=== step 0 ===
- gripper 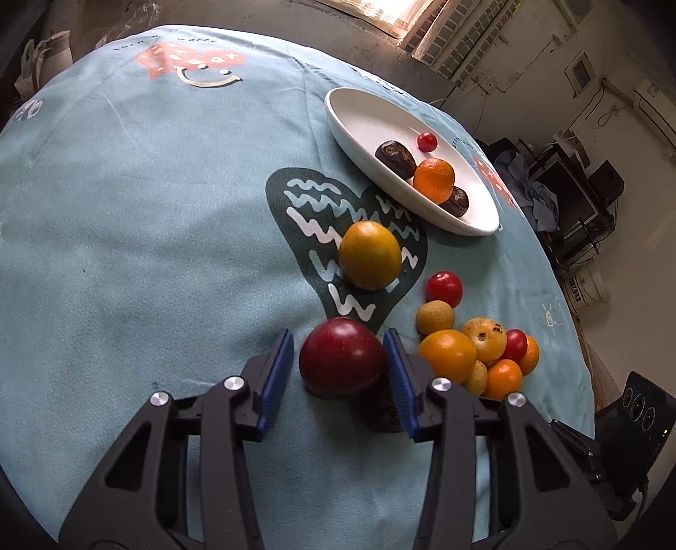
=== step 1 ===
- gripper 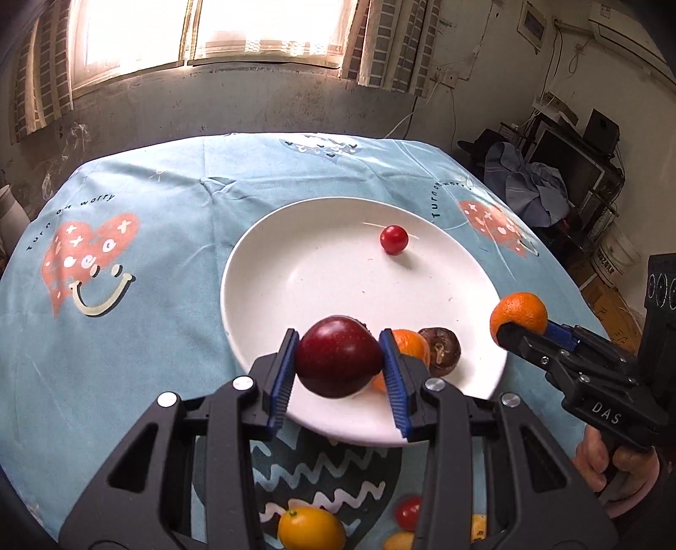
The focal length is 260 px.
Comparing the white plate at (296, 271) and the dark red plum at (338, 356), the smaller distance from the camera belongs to the dark red plum.
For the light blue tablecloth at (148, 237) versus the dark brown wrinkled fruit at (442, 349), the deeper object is the light blue tablecloth.
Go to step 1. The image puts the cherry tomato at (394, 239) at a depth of 26.7 centimetres.
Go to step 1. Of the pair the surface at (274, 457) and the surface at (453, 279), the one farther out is the surface at (453, 279).
